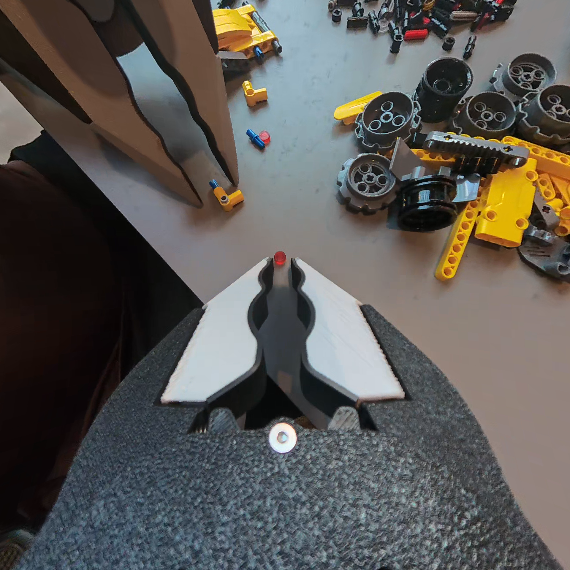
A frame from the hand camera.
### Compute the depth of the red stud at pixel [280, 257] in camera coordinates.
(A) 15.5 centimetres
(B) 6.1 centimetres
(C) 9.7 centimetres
A

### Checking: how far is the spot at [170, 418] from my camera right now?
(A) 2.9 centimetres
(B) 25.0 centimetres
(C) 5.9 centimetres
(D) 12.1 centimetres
C

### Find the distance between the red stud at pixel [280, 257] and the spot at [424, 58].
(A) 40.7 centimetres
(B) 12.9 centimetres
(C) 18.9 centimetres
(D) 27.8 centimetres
C

